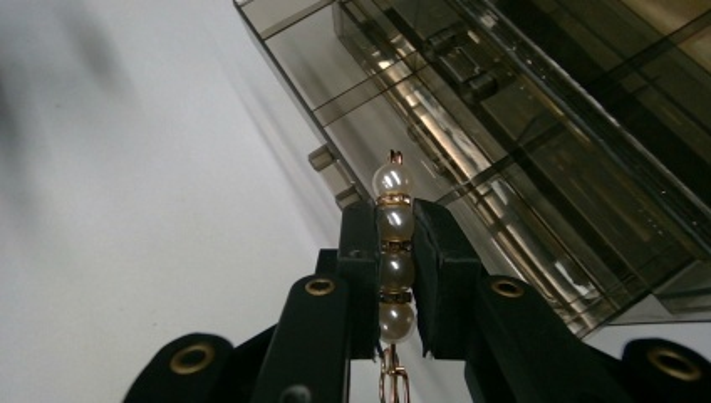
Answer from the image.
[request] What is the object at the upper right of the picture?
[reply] It is a see-through, smoky-tinted plastic container.
[request] Judging by depth only, is pixel [114, 328] nearer to the viewer than the pearl hairpin located at [394, 252]? True or false?
[reply] False
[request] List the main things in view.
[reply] Black gripper, pearl-beaded accessory, clear tinted plastic container, white surface
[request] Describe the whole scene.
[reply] A black two-fingered gripper holds a small accessory with a row of pearl-like beads and rose-gold metal. Behind it, a transparent tinted plastic container sits at an angle on a plain white surface.
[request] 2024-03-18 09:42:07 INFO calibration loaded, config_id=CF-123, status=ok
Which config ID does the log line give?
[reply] CF-123
